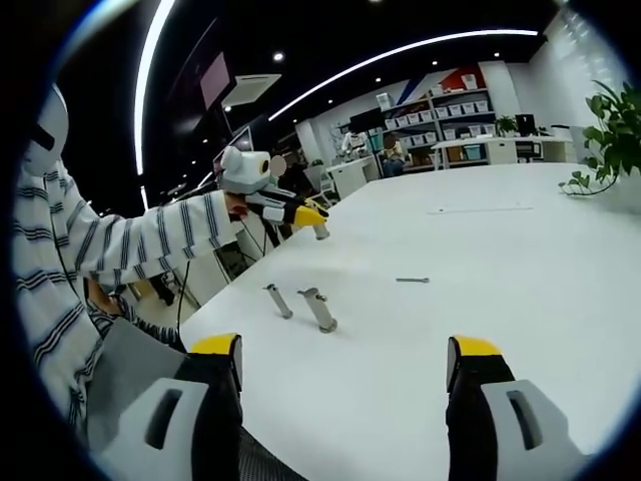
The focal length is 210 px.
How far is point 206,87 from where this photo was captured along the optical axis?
0.460 m

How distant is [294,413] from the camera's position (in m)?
0.169

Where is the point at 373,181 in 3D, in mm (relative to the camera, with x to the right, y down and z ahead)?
(224, -367, 1166)

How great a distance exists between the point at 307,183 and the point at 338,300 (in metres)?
2.266

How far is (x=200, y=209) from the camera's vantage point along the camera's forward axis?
11.72 inches

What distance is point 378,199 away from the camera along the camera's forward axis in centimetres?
78.7

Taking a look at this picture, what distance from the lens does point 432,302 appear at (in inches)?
9.99

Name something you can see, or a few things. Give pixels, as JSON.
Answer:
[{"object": "ceiling strip", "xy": [403, 48]}]

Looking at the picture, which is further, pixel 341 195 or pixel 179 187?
pixel 179 187

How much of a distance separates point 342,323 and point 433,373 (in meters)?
0.145

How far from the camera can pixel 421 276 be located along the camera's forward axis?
1.020ft

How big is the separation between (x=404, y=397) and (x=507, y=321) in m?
0.144

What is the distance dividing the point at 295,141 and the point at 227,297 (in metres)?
6.385

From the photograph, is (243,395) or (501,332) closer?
(501,332)

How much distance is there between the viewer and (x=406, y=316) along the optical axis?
0.820ft

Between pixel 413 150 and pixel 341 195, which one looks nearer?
pixel 341 195

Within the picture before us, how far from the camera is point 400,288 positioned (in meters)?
0.305

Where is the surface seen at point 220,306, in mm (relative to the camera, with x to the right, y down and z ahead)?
(-267, 142, 436)
